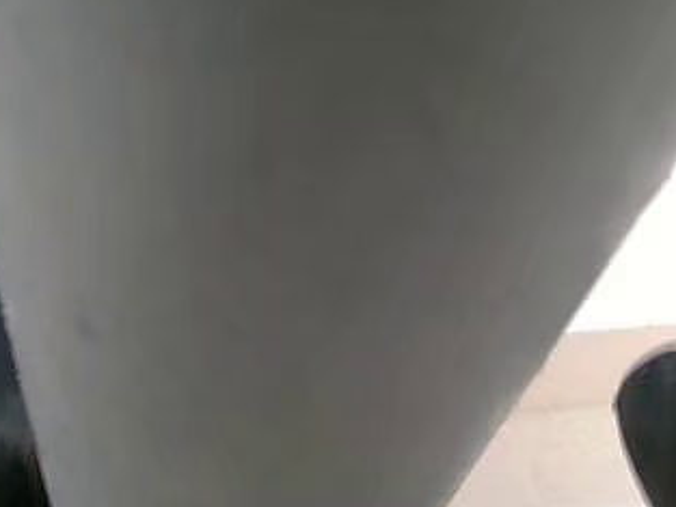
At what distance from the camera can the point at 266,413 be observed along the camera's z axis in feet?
0.18

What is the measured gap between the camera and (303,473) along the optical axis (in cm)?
6.0

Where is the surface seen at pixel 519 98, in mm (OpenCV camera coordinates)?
(9, -8, 45)

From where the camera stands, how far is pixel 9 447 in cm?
7.7

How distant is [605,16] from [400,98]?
0.01 meters

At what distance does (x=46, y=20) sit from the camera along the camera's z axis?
0.152 ft

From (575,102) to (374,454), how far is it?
0.03 meters

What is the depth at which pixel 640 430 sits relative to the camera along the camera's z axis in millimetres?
97

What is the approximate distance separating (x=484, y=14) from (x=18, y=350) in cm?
4.2

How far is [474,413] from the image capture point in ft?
0.21

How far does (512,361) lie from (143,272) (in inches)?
1.03

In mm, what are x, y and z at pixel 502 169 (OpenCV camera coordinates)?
(9, -4, 49)

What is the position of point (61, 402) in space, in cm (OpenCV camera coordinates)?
(-2.0, 1.1, 6.2)

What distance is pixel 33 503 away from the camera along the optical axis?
7.7cm

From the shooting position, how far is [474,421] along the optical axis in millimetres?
66

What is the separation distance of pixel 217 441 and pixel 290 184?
0.066 feet

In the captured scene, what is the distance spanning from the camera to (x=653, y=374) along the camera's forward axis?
0.322 feet
